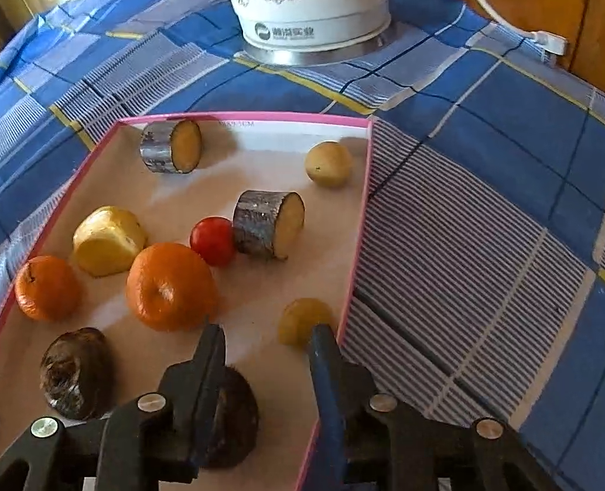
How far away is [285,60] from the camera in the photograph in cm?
28.9

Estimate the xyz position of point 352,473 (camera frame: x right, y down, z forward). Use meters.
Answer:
(0.012, 0.049, 0.066)

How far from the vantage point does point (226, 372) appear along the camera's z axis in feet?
0.45

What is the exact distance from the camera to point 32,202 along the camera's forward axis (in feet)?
0.80

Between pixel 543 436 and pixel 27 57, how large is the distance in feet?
3.04

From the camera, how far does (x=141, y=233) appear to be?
7.48 inches

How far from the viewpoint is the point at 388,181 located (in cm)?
20.5

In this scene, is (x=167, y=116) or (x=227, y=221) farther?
(x=167, y=116)

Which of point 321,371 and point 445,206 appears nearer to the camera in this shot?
point 321,371

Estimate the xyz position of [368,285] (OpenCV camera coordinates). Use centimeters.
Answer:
(3.3, 2.0, 17.4)

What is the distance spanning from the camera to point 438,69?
264 millimetres

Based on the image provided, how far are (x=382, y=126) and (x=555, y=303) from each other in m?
0.15

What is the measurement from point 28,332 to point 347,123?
23.4cm

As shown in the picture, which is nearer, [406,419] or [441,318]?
[406,419]

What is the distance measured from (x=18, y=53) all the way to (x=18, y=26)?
367.6 cm

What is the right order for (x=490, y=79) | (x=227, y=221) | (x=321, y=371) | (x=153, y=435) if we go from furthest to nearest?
(x=490, y=79) > (x=227, y=221) > (x=321, y=371) > (x=153, y=435)

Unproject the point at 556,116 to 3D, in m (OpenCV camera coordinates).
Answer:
(0.208, -0.101, 0.224)

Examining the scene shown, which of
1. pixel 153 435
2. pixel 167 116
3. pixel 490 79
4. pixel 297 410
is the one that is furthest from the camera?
pixel 490 79

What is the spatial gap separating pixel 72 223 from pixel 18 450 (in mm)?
193

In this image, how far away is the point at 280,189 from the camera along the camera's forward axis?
0.689 ft

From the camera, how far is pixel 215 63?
12.22 inches

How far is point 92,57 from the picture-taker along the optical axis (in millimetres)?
406

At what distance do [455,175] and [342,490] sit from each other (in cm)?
18.0
